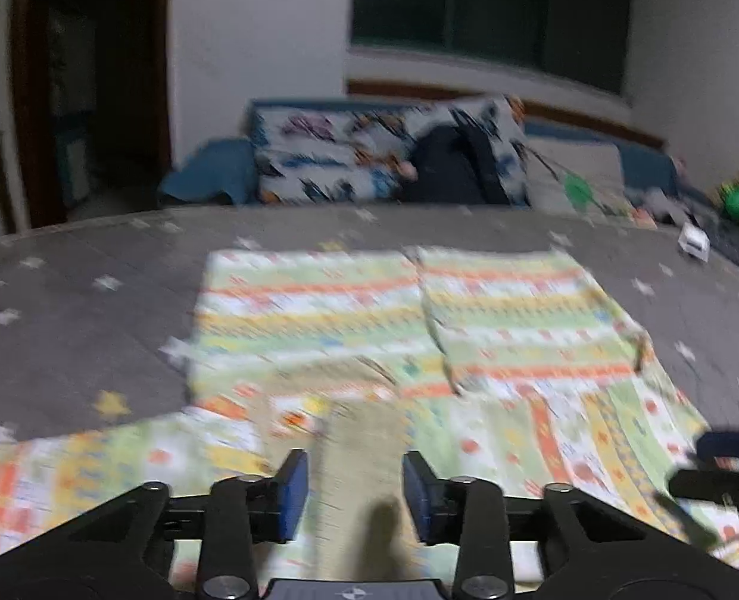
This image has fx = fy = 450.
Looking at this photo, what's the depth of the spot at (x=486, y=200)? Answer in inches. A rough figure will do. About 59 inches
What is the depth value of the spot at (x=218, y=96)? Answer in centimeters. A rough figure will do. About 170 centimeters
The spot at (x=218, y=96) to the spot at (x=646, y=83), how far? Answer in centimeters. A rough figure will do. About 264 centimeters
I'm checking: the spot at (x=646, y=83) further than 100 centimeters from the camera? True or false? True
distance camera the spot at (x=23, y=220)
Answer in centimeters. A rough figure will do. About 173 centimeters
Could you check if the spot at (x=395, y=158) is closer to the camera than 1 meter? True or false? False
